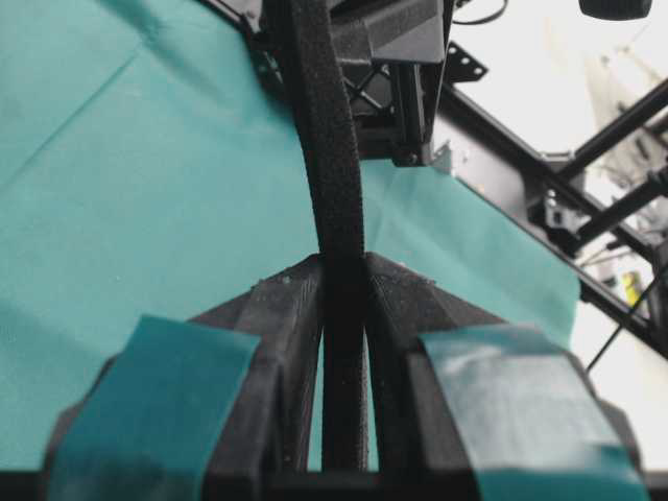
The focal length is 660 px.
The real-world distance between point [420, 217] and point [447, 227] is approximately 3.4 cm.
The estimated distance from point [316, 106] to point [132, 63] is 40.3 cm.
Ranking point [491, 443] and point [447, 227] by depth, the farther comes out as point [447, 227].
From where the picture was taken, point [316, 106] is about 13.3 cm away.
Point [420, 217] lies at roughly 60.4 cm from the camera.
